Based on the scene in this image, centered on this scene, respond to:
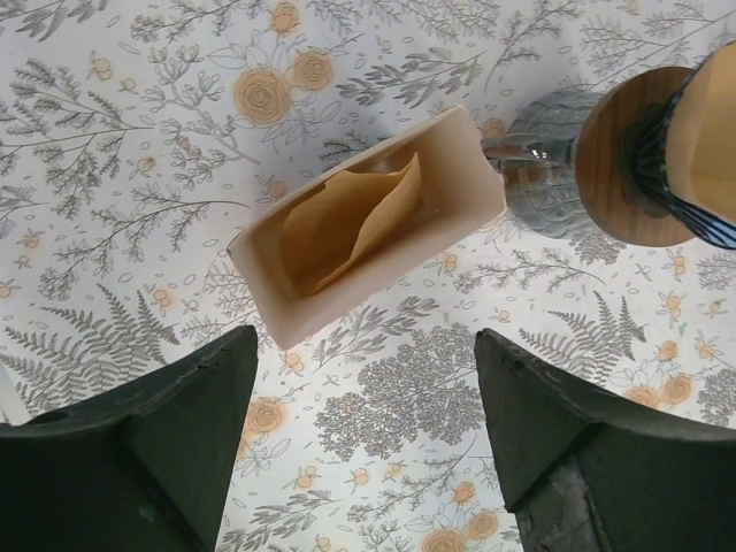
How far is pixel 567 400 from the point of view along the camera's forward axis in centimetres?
8.6

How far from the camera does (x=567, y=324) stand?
1.243ft

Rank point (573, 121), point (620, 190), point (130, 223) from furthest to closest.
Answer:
point (130, 223) > point (573, 121) > point (620, 190)

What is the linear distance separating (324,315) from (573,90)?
0.868ft

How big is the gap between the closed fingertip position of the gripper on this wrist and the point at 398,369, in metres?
0.223

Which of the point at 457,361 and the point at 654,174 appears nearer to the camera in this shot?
the point at 654,174

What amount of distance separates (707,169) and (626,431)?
0.244m

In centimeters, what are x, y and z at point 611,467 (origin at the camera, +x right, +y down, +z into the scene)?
(3.6, 2.8, 6.6)

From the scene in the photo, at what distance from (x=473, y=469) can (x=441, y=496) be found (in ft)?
0.119

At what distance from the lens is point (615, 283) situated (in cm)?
37.9

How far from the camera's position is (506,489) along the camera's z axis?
0.116 metres

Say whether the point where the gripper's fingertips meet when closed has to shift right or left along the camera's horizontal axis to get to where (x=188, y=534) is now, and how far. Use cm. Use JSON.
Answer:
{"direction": "left", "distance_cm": 3.7}

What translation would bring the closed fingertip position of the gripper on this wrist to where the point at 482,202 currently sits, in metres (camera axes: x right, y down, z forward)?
(0.062, -0.060, 0.089)

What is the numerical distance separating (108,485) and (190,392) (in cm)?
2.9

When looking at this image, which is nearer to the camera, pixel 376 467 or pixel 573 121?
pixel 573 121

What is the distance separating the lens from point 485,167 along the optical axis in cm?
22.6

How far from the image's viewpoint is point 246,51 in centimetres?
31.2

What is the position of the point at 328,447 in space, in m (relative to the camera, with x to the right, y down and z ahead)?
(-0.034, 0.138, 0.367)

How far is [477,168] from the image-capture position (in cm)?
23.5

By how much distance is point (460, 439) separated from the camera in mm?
383

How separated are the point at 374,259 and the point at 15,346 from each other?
0.272 meters

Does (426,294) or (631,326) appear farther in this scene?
(631,326)

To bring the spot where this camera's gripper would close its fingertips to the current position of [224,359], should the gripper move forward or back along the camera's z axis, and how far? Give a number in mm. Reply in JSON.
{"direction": "back", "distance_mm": 33}

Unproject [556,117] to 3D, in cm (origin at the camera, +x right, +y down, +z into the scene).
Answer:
(12.3, -10.7, 29.4)

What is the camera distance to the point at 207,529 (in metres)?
0.106

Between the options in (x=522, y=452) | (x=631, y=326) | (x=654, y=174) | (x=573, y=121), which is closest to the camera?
(x=522, y=452)

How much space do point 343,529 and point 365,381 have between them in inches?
5.31
